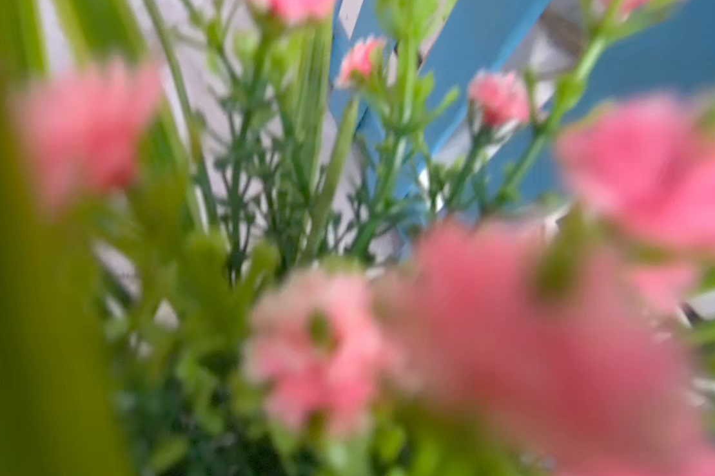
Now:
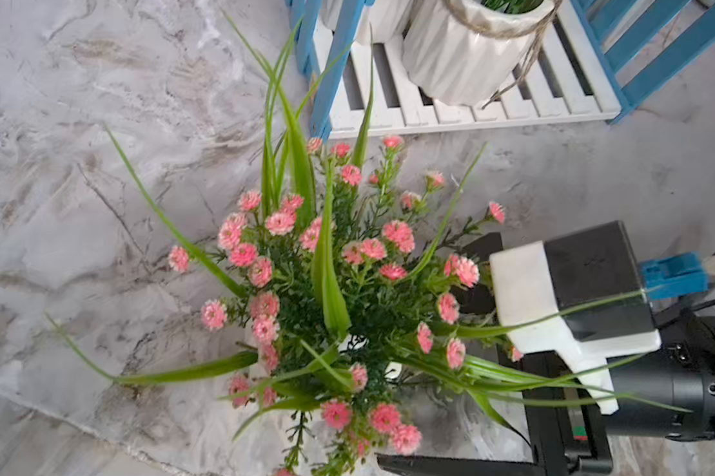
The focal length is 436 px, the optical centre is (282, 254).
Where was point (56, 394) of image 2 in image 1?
out of view
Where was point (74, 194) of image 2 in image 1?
out of view
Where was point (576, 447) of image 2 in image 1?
moved
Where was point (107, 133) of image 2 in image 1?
out of view
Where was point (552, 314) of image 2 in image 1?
moved
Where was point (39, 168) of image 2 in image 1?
out of view
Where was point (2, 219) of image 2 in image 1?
out of view
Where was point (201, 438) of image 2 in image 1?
out of view
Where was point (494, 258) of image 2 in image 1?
moved
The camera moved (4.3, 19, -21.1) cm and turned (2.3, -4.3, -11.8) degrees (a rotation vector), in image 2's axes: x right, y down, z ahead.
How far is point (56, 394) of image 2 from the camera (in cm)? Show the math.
Match in image 1: out of view, so can't triangulate
Depth ≈ 27.3 cm
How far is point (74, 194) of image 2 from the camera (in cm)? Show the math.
Match in image 1: out of view, so can't triangulate
Depth ≈ 31.9 cm
